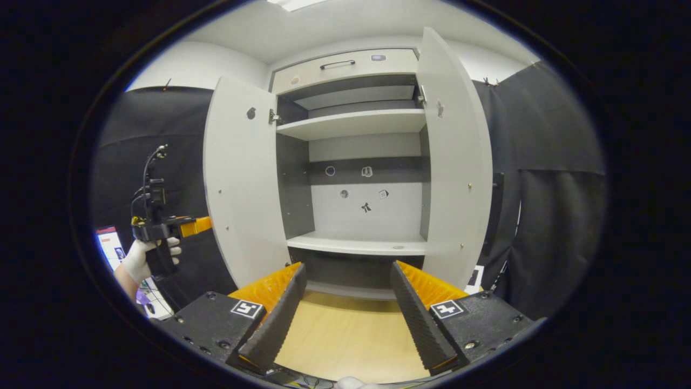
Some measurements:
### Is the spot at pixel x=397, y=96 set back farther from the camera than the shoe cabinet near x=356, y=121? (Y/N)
Y

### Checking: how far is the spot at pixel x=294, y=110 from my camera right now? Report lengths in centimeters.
61.8 cm

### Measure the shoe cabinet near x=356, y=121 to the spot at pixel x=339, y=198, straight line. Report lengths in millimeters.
475 mm

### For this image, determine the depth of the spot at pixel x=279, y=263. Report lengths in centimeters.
55.6 cm

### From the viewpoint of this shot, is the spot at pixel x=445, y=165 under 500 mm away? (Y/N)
Y

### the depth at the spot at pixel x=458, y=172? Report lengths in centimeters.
24.0 cm

